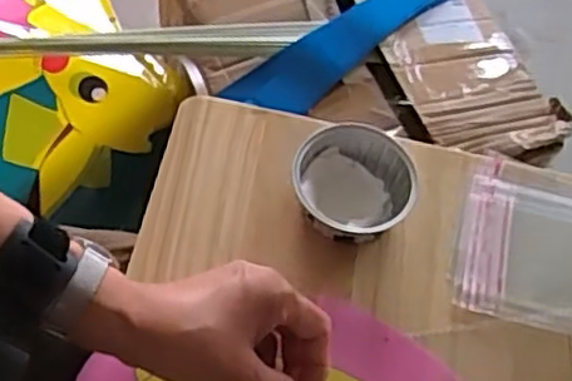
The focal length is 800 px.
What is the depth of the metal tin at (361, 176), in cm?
54.3
